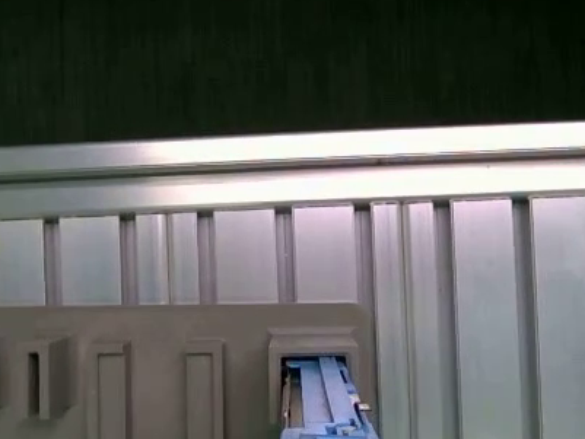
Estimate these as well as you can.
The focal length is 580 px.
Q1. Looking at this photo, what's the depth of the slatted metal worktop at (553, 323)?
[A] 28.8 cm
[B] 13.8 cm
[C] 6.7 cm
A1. A

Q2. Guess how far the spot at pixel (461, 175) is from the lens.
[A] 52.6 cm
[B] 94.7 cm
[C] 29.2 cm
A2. C

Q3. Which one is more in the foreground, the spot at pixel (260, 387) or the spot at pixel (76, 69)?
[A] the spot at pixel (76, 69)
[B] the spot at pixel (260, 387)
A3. B

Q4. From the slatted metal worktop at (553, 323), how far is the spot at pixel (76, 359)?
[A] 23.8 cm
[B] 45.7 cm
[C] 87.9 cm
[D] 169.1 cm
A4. A

